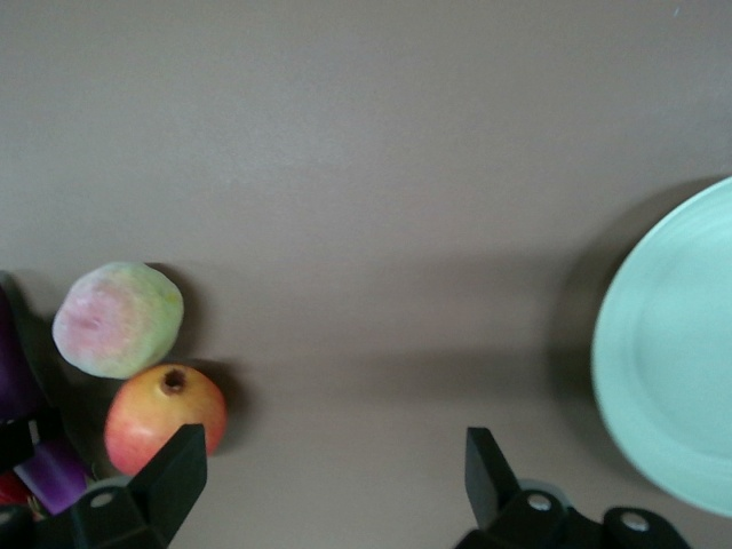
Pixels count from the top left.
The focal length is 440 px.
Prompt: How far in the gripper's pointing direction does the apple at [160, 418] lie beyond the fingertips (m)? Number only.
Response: 0.112

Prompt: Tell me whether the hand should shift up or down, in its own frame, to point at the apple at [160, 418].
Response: down

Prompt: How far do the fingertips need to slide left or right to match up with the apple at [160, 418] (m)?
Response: left: 0.120

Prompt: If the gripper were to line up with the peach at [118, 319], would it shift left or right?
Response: left

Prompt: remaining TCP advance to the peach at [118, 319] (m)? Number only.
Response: 0.119

